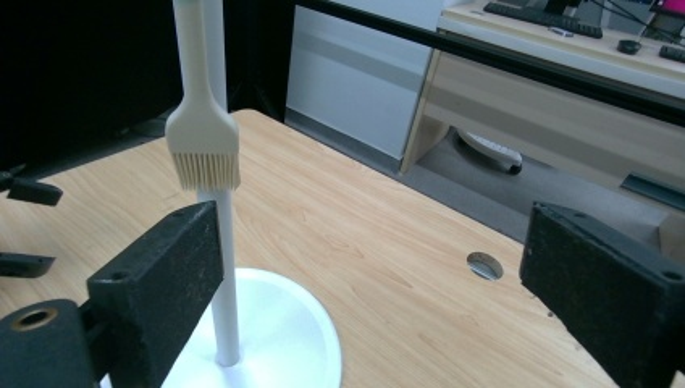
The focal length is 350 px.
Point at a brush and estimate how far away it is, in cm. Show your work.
Location: (201, 125)
Edges: (181, 183), (238, 183)
Span in pixels = 238 - 181 = 57 px
Actual span ≈ 2.9 cm
Depth = focal length * actual span / span in pixels = 350 * 2.9 / 57 = 17.8 cm
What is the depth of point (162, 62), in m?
1.652
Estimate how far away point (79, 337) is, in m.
0.053
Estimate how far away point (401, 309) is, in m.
0.402
